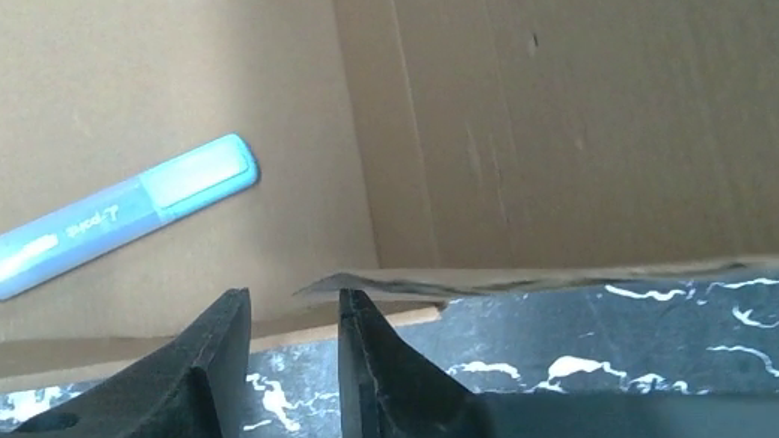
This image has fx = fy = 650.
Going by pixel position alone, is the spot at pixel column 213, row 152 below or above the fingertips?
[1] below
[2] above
[2]
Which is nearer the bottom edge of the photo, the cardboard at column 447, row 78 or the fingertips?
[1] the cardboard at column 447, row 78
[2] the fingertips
[2]
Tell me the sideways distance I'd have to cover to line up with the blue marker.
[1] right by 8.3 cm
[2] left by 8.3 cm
[2]
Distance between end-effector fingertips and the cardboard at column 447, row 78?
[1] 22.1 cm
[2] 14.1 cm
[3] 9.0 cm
[3]
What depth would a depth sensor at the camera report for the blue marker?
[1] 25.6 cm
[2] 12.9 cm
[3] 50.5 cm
[1]
